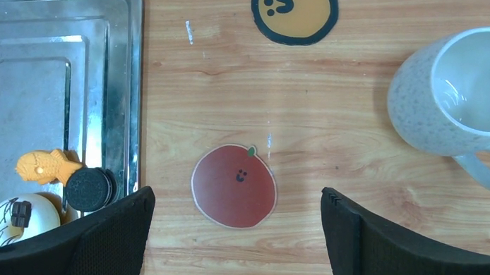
Of right or left, which half of the picture lacks the white mug located at x=469, y=89? Answer: left
False or true: from the camera, it is false that the white mug located at x=469, y=89 is right of the orange pastry located at x=44, y=167? Answer: false
